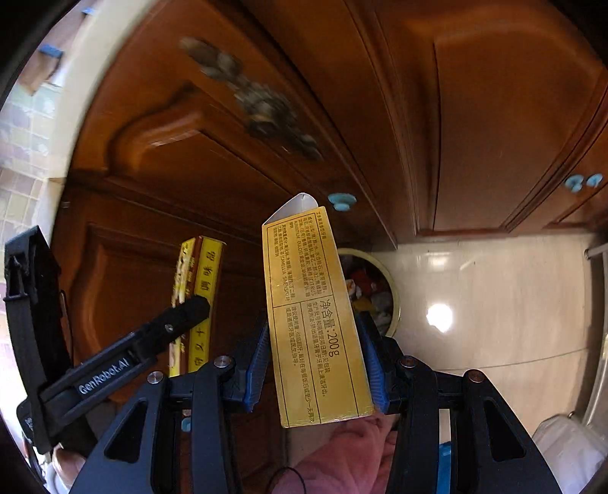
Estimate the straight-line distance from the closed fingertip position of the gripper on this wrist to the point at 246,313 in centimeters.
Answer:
52.7

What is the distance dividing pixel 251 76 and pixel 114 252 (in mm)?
364

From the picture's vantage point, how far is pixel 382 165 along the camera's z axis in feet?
0.81

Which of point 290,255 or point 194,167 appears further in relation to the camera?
point 194,167

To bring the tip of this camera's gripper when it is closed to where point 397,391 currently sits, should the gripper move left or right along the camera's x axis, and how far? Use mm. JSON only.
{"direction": "right", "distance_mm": 26}

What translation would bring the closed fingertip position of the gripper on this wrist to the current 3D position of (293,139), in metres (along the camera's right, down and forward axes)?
(-0.018, -0.141, 0.055)

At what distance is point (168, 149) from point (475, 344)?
0.77 metres

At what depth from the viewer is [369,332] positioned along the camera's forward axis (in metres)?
0.10

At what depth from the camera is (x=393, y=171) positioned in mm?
260

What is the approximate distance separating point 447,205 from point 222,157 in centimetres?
36.3

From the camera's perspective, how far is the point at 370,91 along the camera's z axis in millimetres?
137

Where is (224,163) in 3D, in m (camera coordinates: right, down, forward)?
(-0.095, -0.103, 0.222)

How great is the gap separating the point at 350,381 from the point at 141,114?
22.8 cm

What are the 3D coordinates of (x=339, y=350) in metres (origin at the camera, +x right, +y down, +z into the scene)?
(0.011, 0.038, 0.094)

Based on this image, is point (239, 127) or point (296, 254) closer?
point (296, 254)

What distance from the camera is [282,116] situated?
0.503 ft

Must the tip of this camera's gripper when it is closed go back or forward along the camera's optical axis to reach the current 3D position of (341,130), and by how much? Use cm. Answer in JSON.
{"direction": "forward", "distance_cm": 5.4}

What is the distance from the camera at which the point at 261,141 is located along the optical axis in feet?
0.61

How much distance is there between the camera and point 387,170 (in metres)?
0.26

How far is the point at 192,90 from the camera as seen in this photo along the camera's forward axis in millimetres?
113

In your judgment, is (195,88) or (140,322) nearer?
(195,88)

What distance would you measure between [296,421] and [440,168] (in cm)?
29.1

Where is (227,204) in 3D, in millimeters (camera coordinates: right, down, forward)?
(-139, -90, 354)

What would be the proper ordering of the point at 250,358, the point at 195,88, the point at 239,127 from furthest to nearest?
the point at 239,127
the point at 195,88
the point at 250,358

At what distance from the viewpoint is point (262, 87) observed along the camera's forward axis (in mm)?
122

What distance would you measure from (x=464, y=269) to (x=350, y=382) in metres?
0.63

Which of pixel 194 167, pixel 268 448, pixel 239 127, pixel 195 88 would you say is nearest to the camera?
pixel 195 88
